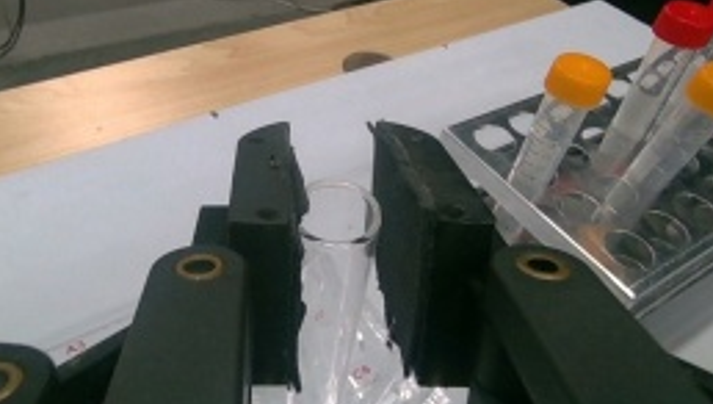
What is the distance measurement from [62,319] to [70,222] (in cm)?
5.6

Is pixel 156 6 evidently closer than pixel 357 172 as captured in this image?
No

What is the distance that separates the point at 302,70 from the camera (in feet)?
1.483

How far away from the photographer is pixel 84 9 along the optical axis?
163.5 cm

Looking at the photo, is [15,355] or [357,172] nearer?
[15,355]

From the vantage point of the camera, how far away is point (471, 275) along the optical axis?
83 millimetres

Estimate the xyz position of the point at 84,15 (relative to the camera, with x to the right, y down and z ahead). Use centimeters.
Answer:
(-78.4, -53.8, 161.3)

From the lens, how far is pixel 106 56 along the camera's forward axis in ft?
4.926

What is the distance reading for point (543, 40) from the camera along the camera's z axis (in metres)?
0.507

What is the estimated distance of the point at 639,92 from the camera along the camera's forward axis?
28.4 cm

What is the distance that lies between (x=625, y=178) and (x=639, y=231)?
31 millimetres

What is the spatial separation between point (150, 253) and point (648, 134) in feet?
0.788

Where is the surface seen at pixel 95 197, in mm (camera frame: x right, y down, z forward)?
(-138, -2, 302)

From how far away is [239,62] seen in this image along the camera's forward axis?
44.4 centimetres

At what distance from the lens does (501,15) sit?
1.858ft

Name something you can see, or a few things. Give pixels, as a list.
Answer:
- clear glass tube (341, 250)

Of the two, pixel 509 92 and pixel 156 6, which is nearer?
pixel 509 92
